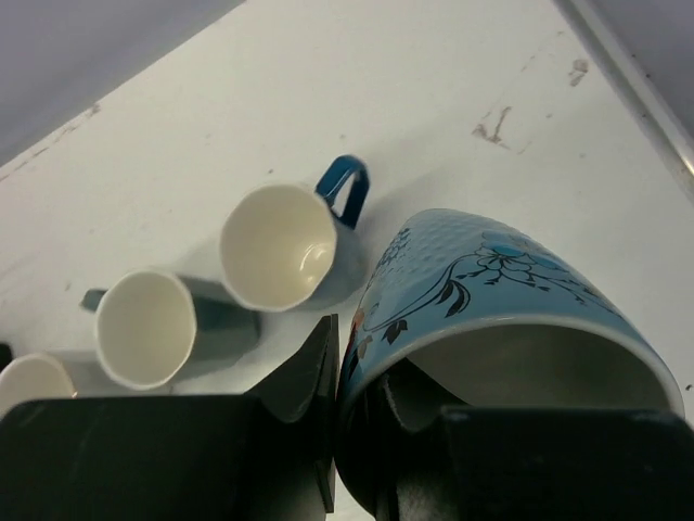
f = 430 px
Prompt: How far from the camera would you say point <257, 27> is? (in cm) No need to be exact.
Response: It's about 42cm away.

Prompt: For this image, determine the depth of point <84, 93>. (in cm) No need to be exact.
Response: Looks like 47cm.

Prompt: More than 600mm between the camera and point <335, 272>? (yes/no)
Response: no

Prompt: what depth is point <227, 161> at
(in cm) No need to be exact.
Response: I'd say 41cm.

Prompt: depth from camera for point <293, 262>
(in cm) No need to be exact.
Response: The camera is 28cm from point <293, 262>.

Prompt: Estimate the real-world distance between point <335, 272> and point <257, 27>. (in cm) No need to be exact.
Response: I'd say 29cm.

